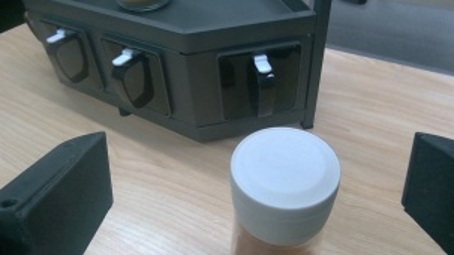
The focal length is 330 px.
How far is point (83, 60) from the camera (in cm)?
37.3
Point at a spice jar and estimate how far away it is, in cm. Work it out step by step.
Position in the image: (283, 165)
Edges: (235, 214), (328, 215)
Span in pixels = √((328 - 235)² + (215 - 214)²) = 93 px
True span ≈ 4.7 cm
Depth = focal length · true span / span in pixels = 330 · 4.7 / 93 = 16.7 cm
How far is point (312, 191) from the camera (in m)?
0.151
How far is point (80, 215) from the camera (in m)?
0.079
